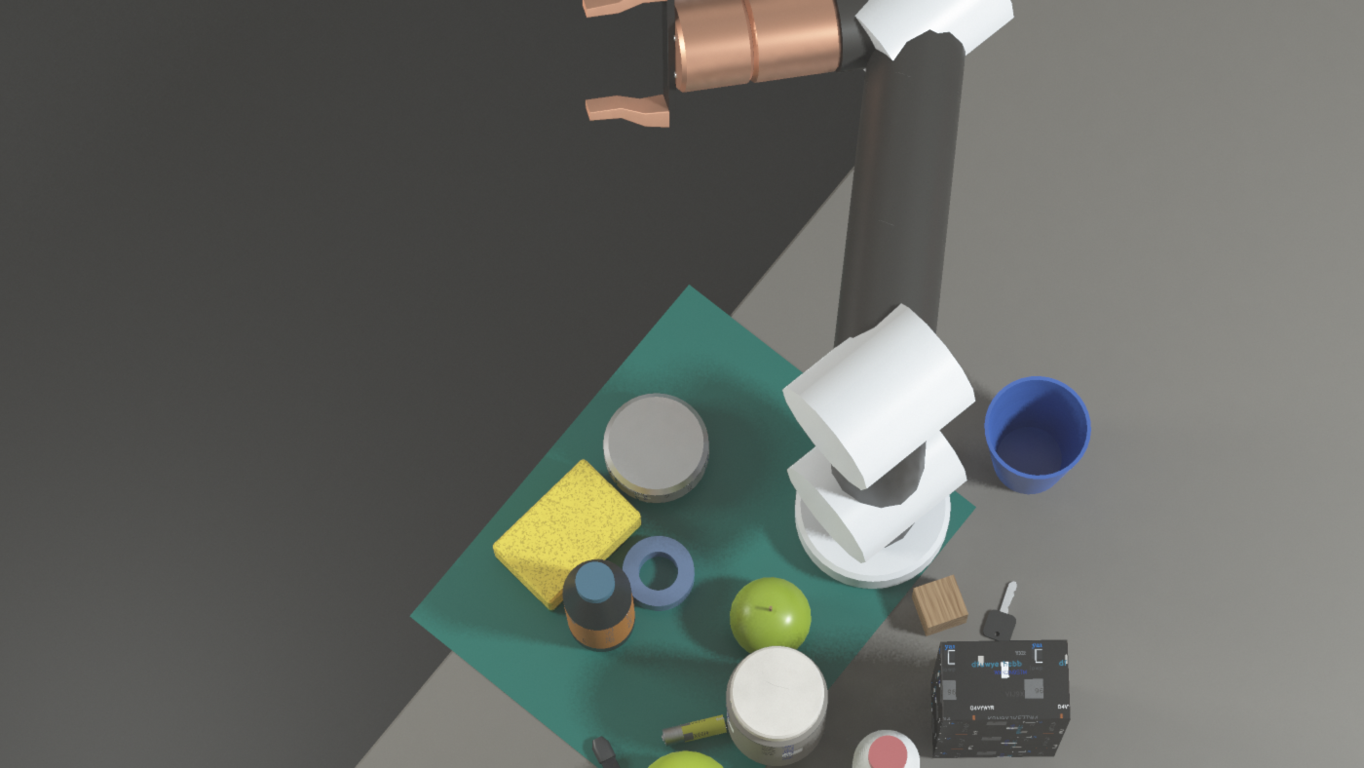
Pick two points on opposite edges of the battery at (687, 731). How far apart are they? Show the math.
Real size ~ 5.0 cm
Endpoints: (662, 738), (724, 723)
Size in the image = sqrt((724 - 662)**2 + (738 - 723)**2) = 64 px
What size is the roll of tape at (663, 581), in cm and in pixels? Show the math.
Real size ~ 5.9 cm
Endpoints: (648, 538), (672, 607)
Size in the image = sqrt((672 - 648)**2 + (607 - 538)**2) = 73 px
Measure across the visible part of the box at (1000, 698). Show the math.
Real size ~ 10.5 cm
Endpoints: (932, 700), (1069, 697)
Size in the image = sqrt((1069 - 932)**2 + (700 - 697)**2) = 137 px
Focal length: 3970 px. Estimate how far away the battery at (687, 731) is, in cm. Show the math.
Distance = focal length * real size / size in the image = 3970 * 5.0 / 64 = 310.2 cm
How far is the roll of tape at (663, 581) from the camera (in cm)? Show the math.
Distance = focal length * real size / size in the image = 3970 * 5.9 / 73 = 320.9 cm
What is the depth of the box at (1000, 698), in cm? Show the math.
Distance = focal length * real size / size in the image = 3970 * 10.5 / 137 = 304.3 cm
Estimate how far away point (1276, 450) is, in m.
3.226
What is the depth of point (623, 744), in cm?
317.1
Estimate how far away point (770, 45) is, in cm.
294.7
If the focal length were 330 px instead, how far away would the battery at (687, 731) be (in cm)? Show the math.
Distance = focal length * real size / size in the image = 330 * 5.0 / 64 = 25.8 cm
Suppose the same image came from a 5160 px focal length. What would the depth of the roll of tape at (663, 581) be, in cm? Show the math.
Distance = focal length * real size / size in the image = 5160 * 5.9 / 73 = 417.0 cm
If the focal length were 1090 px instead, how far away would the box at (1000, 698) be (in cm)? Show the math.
Distance = focal length * real size / size in the image = 1090 * 10.5 / 137 = 83.5 cm
